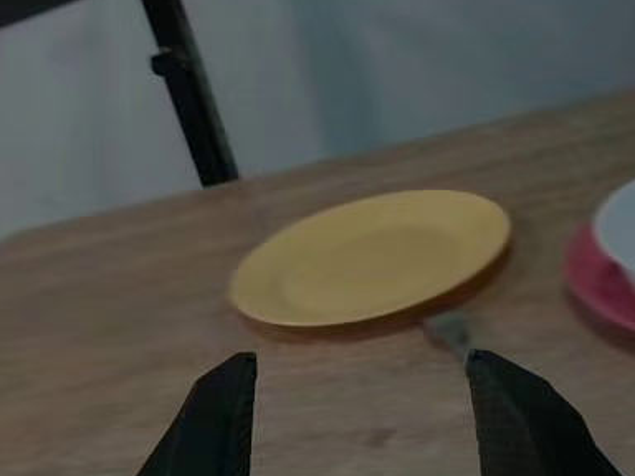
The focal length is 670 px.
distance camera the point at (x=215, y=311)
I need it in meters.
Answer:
Approximately 0.487 meters
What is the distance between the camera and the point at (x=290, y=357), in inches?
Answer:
Approximately 15.2 inches
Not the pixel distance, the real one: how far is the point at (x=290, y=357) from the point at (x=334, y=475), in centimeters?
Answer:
Approximately 11.6 centimeters
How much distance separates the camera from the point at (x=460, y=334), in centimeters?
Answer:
Approximately 35.1 centimeters
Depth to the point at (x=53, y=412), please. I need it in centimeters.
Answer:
Approximately 41.5 centimeters
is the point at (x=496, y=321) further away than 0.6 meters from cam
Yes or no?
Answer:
No
